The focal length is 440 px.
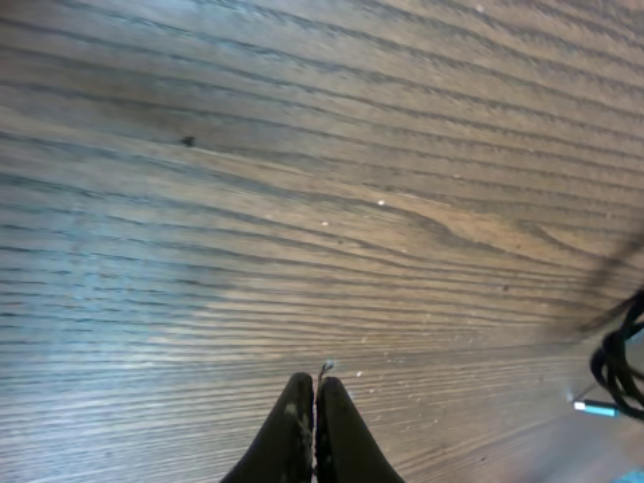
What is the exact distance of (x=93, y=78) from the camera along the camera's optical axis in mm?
85

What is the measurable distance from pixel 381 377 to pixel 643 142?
5.98 inches

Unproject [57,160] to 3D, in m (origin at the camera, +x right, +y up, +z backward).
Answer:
(-0.056, 0.017, -0.091)

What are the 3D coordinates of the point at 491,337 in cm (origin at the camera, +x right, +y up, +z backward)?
(8.8, -5.0, -22.7)

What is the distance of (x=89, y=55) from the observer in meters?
0.083

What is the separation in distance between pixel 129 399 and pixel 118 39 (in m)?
0.108

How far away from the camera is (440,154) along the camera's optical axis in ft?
0.450

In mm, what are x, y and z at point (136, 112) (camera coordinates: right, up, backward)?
(-39, 27, -92)

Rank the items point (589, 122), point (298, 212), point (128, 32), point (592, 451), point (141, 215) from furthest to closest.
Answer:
point (592, 451), point (589, 122), point (298, 212), point (141, 215), point (128, 32)

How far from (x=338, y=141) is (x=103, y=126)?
57 mm

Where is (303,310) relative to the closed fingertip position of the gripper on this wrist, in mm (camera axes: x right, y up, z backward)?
(-5, 10, -56)

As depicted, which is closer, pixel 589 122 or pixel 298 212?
pixel 298 212

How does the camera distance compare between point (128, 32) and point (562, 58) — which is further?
point (562, 58)

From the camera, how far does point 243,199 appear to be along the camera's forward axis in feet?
0.379

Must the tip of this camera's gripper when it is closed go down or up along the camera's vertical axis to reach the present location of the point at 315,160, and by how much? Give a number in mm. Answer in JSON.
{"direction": "up", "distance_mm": 56}

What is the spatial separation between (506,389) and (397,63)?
0.786ft

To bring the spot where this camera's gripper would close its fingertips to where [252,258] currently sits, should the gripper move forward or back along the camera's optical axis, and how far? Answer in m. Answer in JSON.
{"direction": "forward", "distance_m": 0.033}

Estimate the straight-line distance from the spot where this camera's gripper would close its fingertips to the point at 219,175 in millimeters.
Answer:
58

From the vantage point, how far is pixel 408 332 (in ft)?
0.617

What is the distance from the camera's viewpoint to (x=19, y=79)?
8.0 cm

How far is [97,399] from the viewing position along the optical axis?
5.24 inches

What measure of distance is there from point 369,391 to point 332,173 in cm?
12.1

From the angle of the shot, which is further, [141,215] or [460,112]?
[460,112]

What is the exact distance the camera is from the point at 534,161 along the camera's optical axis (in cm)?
15.9

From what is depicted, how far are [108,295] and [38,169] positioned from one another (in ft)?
0.125

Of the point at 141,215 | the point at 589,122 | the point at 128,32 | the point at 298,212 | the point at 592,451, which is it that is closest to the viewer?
the point at 128,32

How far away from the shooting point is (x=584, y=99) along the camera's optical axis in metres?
0.152
